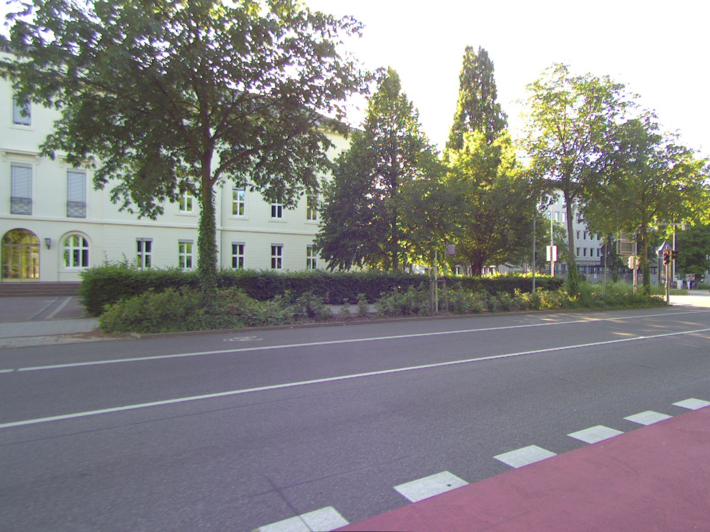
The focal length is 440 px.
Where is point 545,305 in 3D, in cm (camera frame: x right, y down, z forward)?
(853, 168, 1939)

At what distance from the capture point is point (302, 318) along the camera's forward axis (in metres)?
13.6

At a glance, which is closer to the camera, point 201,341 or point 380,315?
point 201,341

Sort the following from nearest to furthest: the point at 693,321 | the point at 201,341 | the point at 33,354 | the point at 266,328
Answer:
the point at 33,354 → the point at 201,341 → the point at 266,328 → the point at 693,321

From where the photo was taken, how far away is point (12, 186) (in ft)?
87.6

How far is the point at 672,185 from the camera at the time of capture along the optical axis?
71.2 ft

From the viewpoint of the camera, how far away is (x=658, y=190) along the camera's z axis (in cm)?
2112

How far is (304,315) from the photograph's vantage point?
45.8 feet

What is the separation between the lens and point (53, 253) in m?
27.6

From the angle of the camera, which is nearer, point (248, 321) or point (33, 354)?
point (33, 354)

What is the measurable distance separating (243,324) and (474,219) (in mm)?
19262

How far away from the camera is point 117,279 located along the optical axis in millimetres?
16027

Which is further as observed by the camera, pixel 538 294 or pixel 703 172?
pixel 703 172

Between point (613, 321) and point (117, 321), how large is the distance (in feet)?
46.6

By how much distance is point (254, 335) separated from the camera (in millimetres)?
10393

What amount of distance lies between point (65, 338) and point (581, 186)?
19.6m

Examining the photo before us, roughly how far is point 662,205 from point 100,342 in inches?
933

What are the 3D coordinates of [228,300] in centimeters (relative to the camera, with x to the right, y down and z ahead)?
(-404, 107, 1402)

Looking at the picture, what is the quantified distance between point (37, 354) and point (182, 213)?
2447cm

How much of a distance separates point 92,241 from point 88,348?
76.0 ft

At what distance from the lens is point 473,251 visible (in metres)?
31.5

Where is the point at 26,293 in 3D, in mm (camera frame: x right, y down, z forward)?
(-17558, 1430, 23738)

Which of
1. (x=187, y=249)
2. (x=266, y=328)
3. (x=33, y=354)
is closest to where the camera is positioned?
(x=33, y=354)
